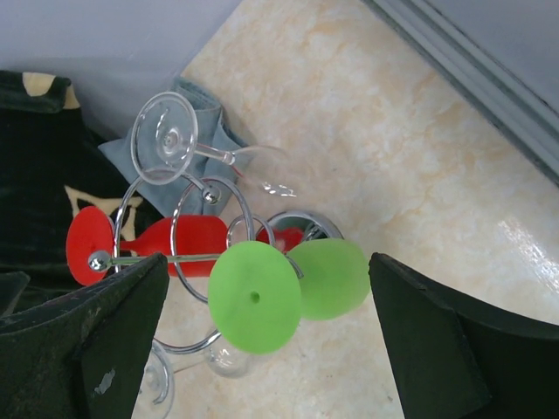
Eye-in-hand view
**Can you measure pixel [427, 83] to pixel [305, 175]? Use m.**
roughly 0.194 meters

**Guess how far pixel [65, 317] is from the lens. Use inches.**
roughly 3.1 inches

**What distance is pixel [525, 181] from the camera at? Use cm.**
roughly 36.3 centimeters

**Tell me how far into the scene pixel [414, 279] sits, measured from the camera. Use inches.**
roughly 4.3 inches

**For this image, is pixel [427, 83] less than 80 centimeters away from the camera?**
yes

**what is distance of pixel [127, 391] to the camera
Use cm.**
roughly 10.7 centimeters

